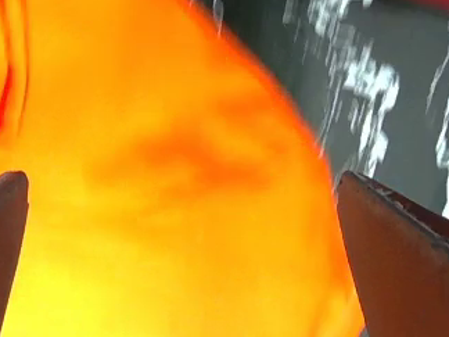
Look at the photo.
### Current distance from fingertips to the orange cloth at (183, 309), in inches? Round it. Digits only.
6

